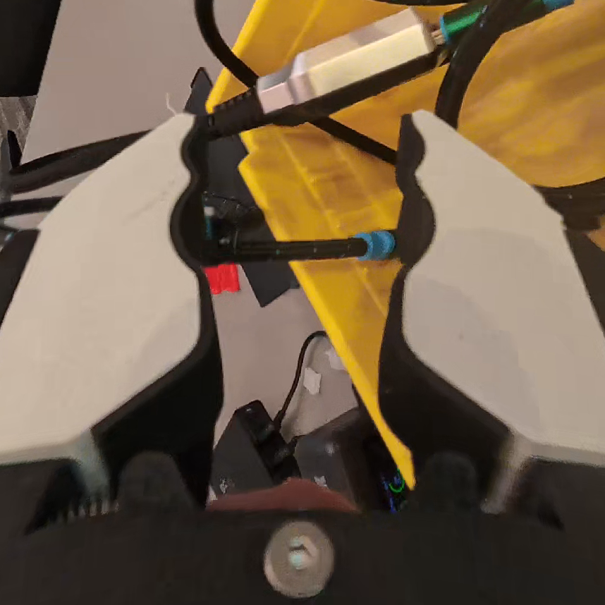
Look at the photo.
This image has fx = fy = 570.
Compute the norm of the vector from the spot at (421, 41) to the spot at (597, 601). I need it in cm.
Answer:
11.7 cm.
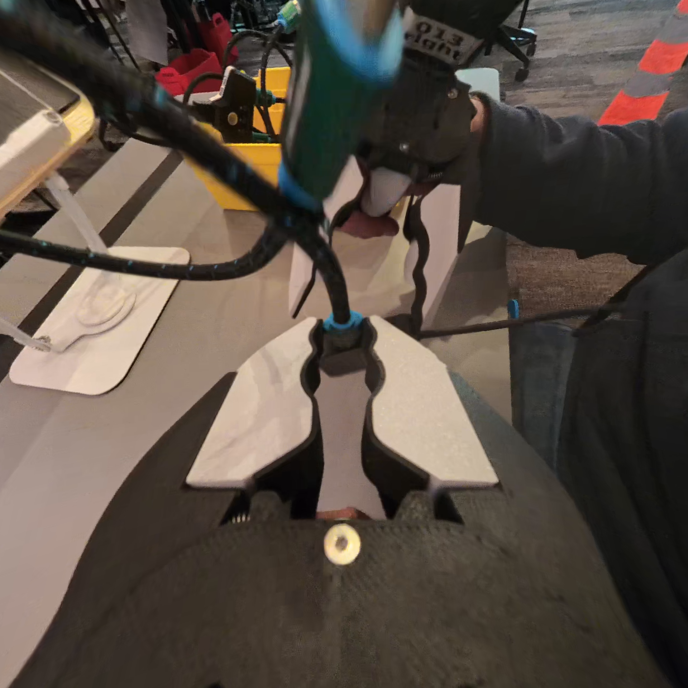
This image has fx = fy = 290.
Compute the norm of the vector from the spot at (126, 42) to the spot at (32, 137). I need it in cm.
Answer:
432.0 cm.
